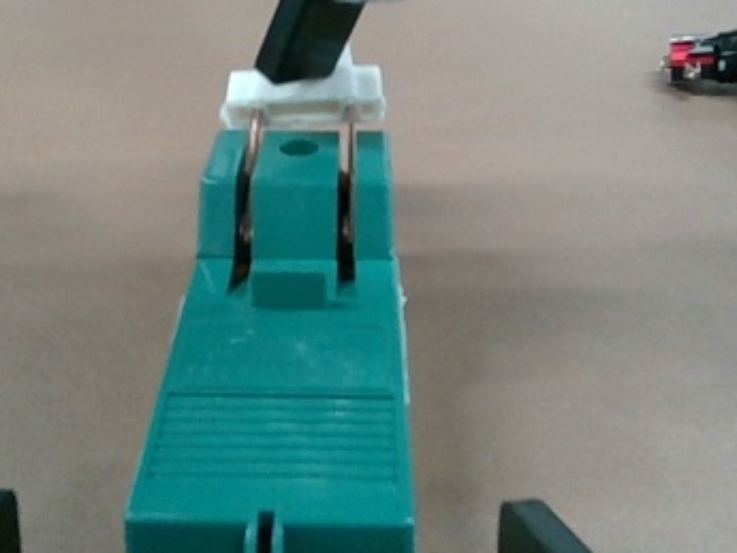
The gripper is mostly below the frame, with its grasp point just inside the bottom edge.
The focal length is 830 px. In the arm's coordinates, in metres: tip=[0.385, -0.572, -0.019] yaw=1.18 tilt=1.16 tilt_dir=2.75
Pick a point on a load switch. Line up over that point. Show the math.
Load switch: at (278, 432)
Spot straight below the gripper: (264, 529)
Error right in the picture ≈ 0.005 m
Error up in the picture ≈ -0.015 m (as if seen from straight overhead; perspective puts the point's pixel above the landing spot)
Picture right, in the arm's axes = (cos(yaw), sin(yaw)) = (cos(1.18), sin(1.18)) = (0.381, 0.925)
Picture up, in the arm's axes = (-sin(yaw), cos(yaw)) = (-0.925, 0.381)
Move = error right × picture right + error up × picture up = 0.005 × (0.381, 0.925) + (-0.015) × (-0.925, 0.381) = (0.016, -0.001) m
New position = tip + move = (0.385, -0.572) + (0.016, -0.001) = (0.401, -0.573) m
Length of the move = √(0.016² + (-0.001)²) = 0.016 m
Lined up before moving (within 0.02 m)? 0.016 < 0.02, so yes
